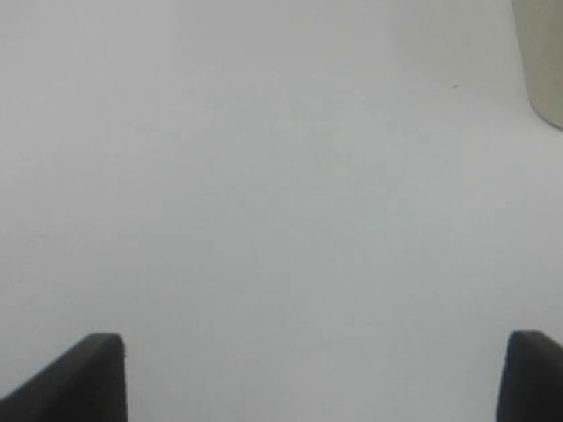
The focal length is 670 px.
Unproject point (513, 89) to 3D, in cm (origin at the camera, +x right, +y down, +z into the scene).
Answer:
(15.0, -7.8, 42.9)

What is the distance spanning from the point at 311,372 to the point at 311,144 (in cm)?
14.4

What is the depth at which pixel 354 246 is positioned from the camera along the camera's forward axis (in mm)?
371

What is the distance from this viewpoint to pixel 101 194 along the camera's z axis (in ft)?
1.30

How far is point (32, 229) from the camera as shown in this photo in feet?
1.26

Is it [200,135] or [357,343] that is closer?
[357,343]

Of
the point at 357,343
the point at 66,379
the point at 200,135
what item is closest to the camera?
the point at 66,379

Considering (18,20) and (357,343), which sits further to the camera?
(18,20)

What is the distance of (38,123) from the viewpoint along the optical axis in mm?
428

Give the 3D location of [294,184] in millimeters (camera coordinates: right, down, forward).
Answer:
(8, -16, 396)

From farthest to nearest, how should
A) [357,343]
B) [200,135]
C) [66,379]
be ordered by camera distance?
[200,135], [357,343], [66,379]

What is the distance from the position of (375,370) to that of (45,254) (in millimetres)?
189

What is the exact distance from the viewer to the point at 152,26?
1.551 feet

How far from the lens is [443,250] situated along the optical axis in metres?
0.37

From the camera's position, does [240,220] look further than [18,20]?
No

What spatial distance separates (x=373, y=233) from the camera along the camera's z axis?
1.230 feet

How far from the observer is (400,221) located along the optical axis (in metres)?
0.38

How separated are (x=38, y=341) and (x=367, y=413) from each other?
0.553 feet

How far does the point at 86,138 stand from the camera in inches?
16.55

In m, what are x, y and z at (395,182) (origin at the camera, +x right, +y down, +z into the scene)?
(0.067, -0.017, 0.394)

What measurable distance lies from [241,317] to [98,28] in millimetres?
242

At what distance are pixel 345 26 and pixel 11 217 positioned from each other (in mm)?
249

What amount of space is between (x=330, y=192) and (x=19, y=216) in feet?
0.58
